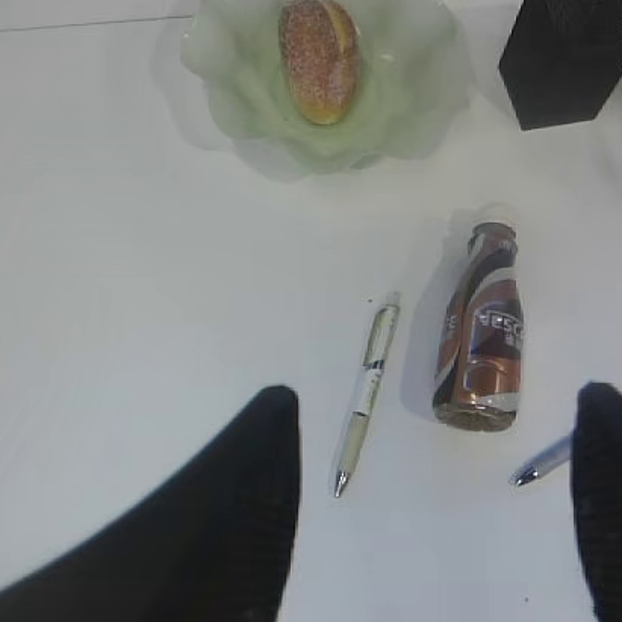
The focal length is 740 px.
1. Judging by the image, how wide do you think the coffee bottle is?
I'd say 5.4 centimeters.
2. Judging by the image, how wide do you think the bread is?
I'd say 5.8 centimeters.
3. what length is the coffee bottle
Probably 15.0 centimeters.
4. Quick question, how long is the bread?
Approximately 9.6 centimeters.
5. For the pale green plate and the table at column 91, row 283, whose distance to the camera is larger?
That would be the pale green plate.
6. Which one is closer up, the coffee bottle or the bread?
I'd say the coffee bottle.
